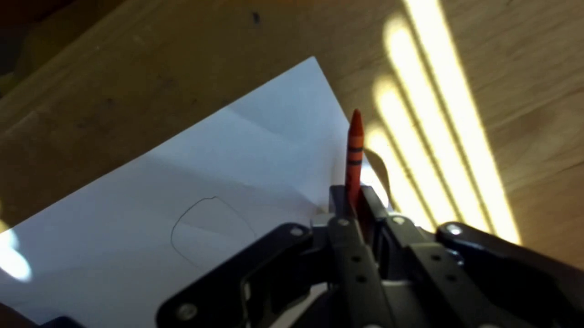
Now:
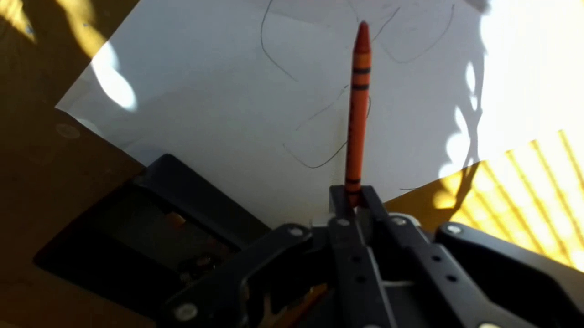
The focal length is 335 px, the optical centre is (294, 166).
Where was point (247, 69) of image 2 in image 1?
[154, 259]
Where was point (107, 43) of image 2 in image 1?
[10, 230]
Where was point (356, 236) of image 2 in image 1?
on the gripper
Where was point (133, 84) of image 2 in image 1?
[31, 260]
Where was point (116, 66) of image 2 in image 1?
[15, 246]
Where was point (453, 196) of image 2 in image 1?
out of view
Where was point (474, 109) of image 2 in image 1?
hidden
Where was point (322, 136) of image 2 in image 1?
hidden
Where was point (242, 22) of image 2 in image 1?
[152, 226]
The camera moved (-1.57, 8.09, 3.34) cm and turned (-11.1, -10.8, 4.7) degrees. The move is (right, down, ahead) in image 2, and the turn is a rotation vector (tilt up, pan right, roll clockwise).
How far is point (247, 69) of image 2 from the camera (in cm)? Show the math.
Same point in image 1: (154, 259)
Lens distortion: small
Without the rotation = (154, 259) rotated by (11.1, 10.8, -4.7) degrees = (232, 196)
Parallax in y = 196 − 69 = 127 px
Pixels from centre = 196 − 166 = 30 px
Depth = (focal length × move down − pixels from centre × move ahead) / parallax = (335 × 8.09 − 30 × 3.34) / 127 = (2710.15 − 100.2) / 127 = 2609.95 / 127 = 20.6 cm
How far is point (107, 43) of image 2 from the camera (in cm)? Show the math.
Same point in image 1: (10, 230)
Lens distortion: small
Without the rotation = (10, 230) rotated by (11.1, 10.8, -4.7) degrees = (112, 178)
Parallax in y = 178 − 43 = 135 px
Pixels from centre = 178 − 166 = 12 px
Depth = (focal length × move down − pixels from centre × move ahead) / parallax = (335 × 8.09 − 12 × 3.34) / 135 = (2710.15 − 40.08) / 135 = 2670.07 / 135 = 19.8 cm
